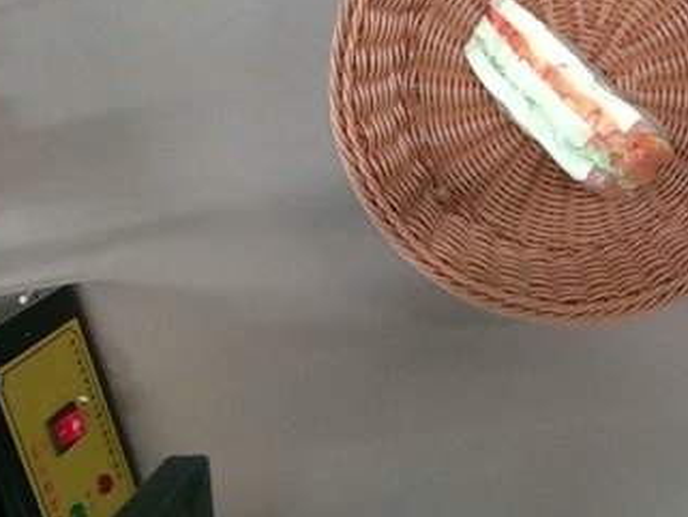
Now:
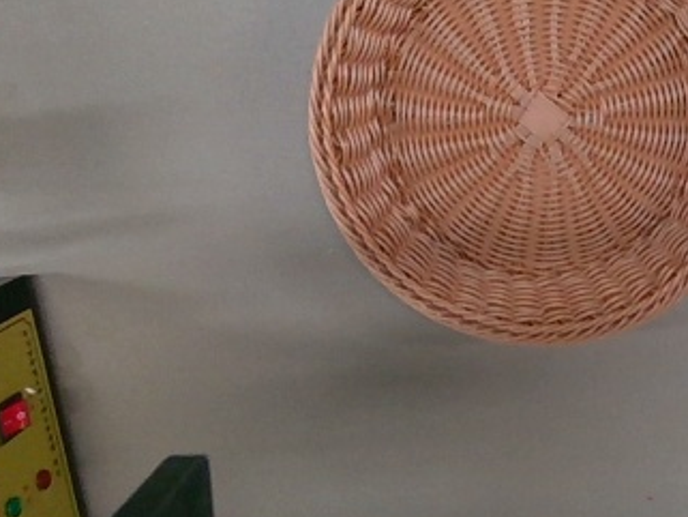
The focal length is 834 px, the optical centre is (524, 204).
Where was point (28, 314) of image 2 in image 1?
[74, 323]
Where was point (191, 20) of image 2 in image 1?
[204, 15]
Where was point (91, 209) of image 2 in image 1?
[124, 214]
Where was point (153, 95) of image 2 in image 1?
[174, 95]
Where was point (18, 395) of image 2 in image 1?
[71, 405]
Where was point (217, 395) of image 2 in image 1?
[266, 390]
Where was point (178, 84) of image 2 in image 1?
[198, 82]
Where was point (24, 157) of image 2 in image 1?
[54, 167]
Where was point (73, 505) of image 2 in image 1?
hidden
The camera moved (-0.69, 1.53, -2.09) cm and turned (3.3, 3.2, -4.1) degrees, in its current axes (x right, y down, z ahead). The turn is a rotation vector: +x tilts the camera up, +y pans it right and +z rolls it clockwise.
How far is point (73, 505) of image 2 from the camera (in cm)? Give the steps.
Same point in image 1: hidden, so can't triangulate
Depth by eye: about 61.2 cm
